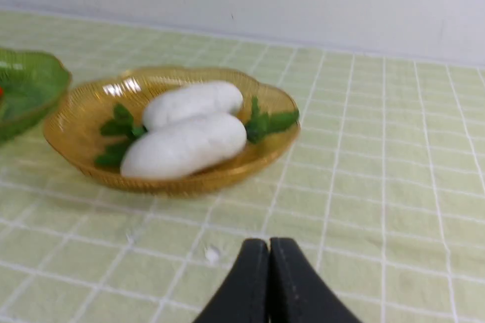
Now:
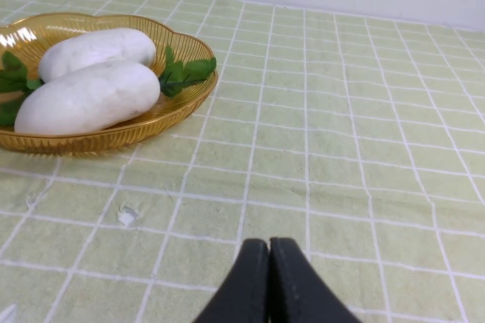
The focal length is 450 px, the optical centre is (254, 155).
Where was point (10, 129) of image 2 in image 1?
[117, 171]
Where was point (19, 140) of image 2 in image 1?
[124, 182]
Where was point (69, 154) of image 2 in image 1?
[164, 194]
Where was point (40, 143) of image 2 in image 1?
[142, 185]
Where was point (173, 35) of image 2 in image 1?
[259, 86]
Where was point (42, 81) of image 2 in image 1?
[145, 129]
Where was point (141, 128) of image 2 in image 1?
[229, 175]
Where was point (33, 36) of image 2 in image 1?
[137, 86]
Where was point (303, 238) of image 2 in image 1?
[379, 288]
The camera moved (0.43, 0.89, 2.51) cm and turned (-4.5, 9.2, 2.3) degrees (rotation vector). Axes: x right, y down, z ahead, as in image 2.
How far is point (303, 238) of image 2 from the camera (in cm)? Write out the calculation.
In image 1: (379, 288)
Lens distortion: small
Without the rotation = (379, 288) rotated by (4.5, -9.2, -2.3) degrees = (306, 243)
Parallax in y = 243 − 238 = 5 px, too small to triangulate
Estimated depth ≈ 31.8 cm
